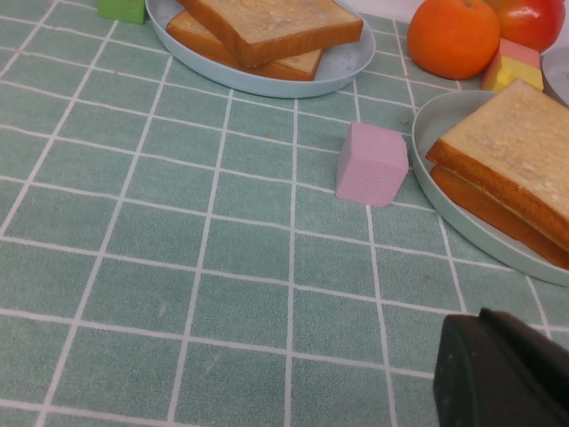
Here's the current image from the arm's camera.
Q: How far away from the viewer does the surface at x=479, y=309 sit, in cm?
A: The estimated depth of the surface at x=479, y=309 from the camera is 29.2 centimeters.
Q: The surface at x=80, y=34 — depth, in cm?
A: The image puts the surface at x=80, y=34 at a depth of 39.3 centimeters.
Q: What depth does the camera see the surface at x=519, y=246 at, in cm?
A: Relative to the camera, the surface at x=519, y=246 sits at a depth of 33.2 centimeters.
